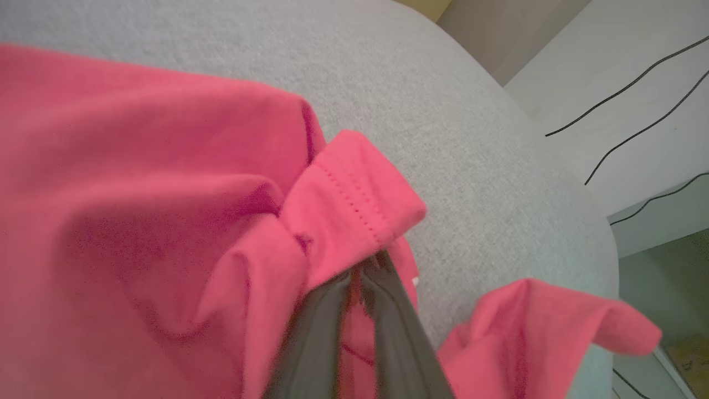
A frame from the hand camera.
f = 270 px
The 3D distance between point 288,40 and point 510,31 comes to 60.2 centimeters.
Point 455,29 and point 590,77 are 38.9 centimeters apart.
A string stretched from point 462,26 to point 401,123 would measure 59.8 centimeters.
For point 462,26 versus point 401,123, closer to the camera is point 401,123.
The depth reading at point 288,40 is 18.7 centimeters.
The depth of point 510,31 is 56.6 centimeters.
